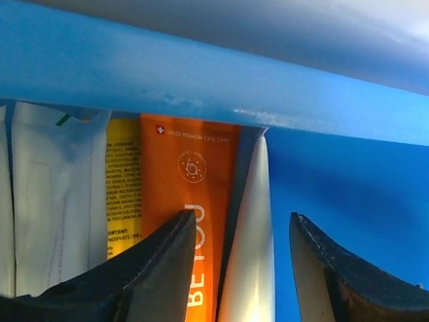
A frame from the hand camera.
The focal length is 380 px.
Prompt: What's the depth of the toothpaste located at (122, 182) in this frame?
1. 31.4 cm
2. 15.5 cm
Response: 2

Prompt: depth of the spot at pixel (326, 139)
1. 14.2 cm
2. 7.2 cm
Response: 1

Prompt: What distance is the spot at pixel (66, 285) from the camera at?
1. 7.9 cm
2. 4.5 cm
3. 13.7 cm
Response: 1

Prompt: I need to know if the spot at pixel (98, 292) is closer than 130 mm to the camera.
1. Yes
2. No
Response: 1

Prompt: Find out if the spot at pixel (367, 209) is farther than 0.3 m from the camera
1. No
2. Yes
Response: 1

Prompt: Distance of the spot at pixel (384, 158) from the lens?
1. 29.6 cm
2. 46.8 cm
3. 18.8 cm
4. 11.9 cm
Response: 4

